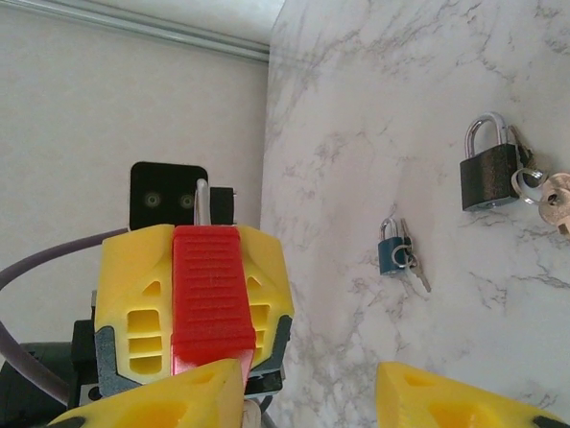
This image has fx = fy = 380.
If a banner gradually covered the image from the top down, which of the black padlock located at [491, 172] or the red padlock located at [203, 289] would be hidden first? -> The black padlock
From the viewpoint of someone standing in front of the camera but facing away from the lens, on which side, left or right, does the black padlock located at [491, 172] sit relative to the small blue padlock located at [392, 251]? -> Right
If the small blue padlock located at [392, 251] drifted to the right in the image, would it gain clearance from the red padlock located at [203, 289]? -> Yes
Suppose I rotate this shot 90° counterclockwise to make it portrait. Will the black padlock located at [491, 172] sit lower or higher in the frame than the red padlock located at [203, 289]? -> Higher
